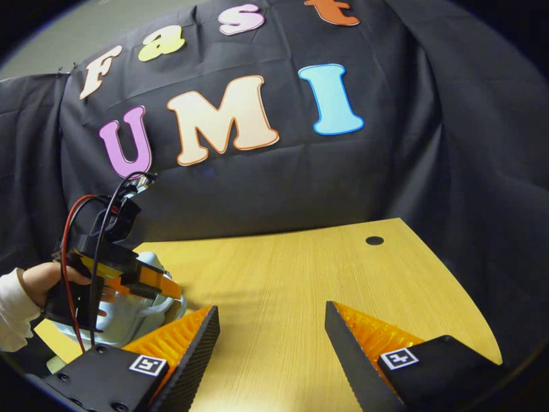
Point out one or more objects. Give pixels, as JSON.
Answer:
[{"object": "suitcase", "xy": [127, 315]}]

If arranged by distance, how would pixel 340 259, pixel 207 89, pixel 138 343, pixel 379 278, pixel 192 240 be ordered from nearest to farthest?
pixel 138 343 < pixel 379 278 < pixel 340 259 < pixel 207 89 < pixel 192 240

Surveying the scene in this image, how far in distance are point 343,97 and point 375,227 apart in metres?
0.54

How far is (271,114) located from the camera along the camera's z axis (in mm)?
688

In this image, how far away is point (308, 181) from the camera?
74.7 cm

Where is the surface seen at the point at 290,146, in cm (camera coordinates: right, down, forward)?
(5.3, -22.8, 71.3)

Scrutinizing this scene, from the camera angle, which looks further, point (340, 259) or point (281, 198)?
point (281, 198)

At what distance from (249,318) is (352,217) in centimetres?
56.3

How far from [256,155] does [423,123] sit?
0.66m

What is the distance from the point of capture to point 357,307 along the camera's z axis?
38.5 centimetres

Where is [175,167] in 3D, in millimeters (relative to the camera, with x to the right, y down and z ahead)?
(-371, -171, 751)

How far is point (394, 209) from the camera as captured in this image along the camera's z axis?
30.41 inches

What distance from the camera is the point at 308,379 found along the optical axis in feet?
0.78

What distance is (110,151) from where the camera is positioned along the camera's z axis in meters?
0.73

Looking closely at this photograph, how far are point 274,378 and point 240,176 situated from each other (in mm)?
679

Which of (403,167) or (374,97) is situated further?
(403,167)

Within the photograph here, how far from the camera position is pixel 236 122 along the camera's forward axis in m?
0.70

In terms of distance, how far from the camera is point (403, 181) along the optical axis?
73.5 cm
